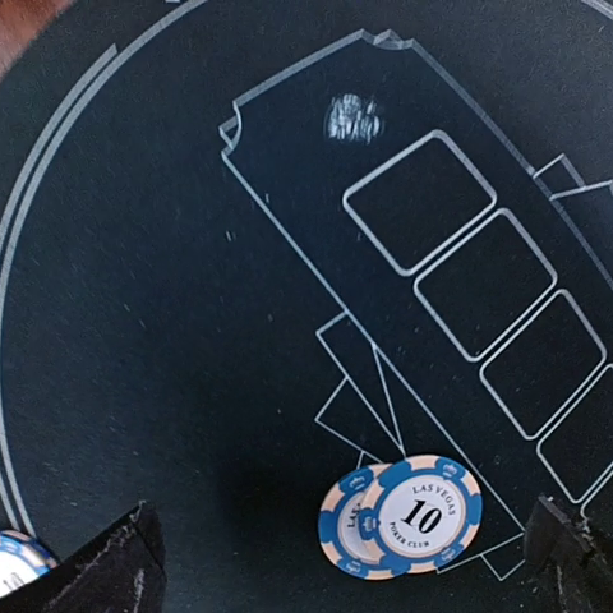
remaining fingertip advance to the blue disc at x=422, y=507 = 1.0 inches.
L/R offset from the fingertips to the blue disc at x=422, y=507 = Right by 0.9 inches.
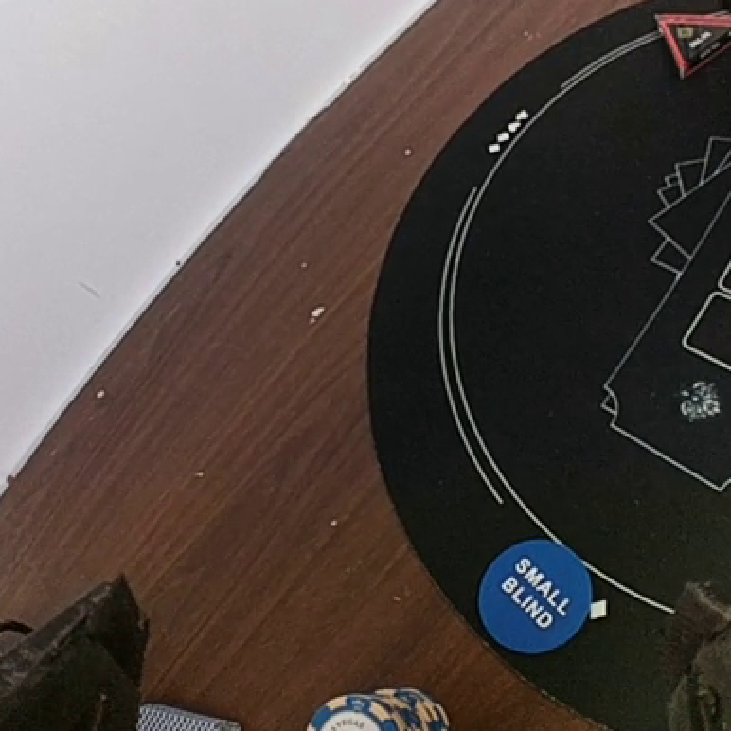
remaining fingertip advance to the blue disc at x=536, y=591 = 4.3 inches.
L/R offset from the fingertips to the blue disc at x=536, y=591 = Right by 2.2 inches.
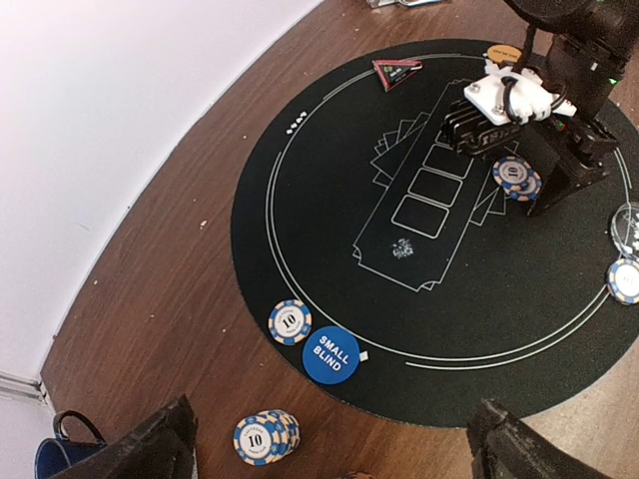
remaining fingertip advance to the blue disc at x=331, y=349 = 5.8 inches.
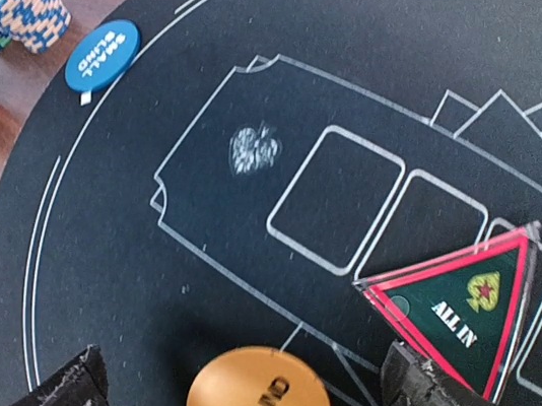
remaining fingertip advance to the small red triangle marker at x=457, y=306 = 0.3 inches.
